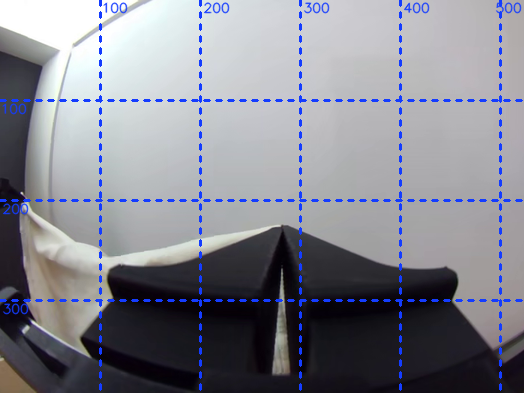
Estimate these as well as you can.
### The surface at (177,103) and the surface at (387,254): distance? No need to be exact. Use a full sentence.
The straight-line distance between the surface at (177,103) and the surface at (387,254) is 59 cm.

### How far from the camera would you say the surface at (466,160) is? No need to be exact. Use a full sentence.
The camera is separated from the surface at (466,160) by 36 cm.

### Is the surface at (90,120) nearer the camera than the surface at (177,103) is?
No.

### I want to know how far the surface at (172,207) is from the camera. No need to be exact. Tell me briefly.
The surface at (172,207) is at a depth of 60 cm.

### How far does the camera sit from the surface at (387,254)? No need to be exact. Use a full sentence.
From where the picture was taken, the surface at (387,254) is about 43 cm away.

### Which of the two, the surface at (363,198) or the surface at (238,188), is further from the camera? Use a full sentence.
Of the two, the surface at (363,198) and the surface at (238,188), the farther is the surface at (238,188).

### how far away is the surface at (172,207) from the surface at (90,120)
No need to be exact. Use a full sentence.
The distance from the surface at (90,120) to the surface at (172,207) is 52 cm.

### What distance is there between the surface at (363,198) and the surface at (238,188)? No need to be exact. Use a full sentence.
distance from the surface at (363,198) to the surface at (238,188) is roughly 26 cm

